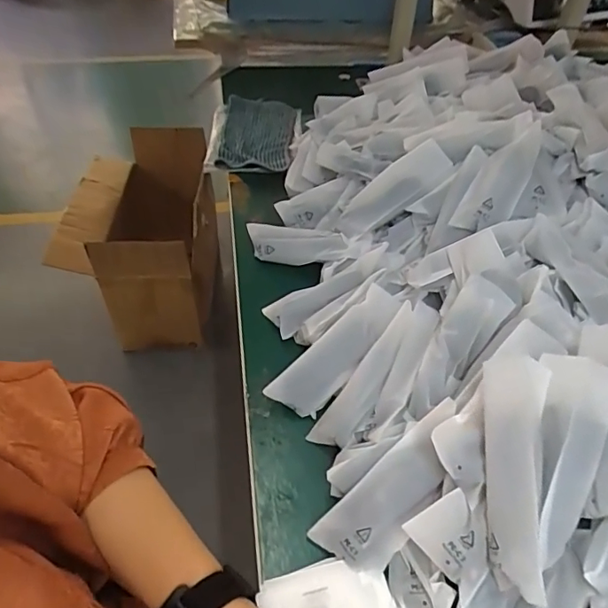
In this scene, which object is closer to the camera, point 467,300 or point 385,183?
point 467,300

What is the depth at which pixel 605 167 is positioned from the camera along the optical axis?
1.896ft

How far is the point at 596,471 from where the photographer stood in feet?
1.186

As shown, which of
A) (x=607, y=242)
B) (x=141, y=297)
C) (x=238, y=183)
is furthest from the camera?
(x=141, y=297)

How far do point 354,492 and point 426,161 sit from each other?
371mm

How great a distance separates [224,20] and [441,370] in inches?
43.75

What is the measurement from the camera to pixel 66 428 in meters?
0.336

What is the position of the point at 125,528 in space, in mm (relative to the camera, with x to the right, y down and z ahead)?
(-121, 153, 348)

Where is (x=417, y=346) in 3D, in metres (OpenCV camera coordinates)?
(0.106, 0.040, 0.481)

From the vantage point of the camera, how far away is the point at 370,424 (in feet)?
1.497

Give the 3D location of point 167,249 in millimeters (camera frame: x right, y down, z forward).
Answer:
(-338, -135, 1273)

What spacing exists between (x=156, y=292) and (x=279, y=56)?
0.655 meters

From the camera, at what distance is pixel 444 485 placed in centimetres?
40.0

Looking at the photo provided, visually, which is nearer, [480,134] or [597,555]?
[597,555]

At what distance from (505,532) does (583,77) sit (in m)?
0.851

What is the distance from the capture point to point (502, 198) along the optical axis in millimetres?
550

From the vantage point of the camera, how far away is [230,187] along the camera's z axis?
76.7cm

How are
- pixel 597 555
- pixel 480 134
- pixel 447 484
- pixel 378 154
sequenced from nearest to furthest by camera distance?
pixel 597 555
pixel 447 484
pixel 480 134
pixel 378 154

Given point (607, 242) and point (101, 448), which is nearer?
point (101, 448)

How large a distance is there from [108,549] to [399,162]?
0.487 m

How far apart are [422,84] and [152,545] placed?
719 millimetres

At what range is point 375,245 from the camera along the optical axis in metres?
0.588

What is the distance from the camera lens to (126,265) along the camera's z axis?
1.296m
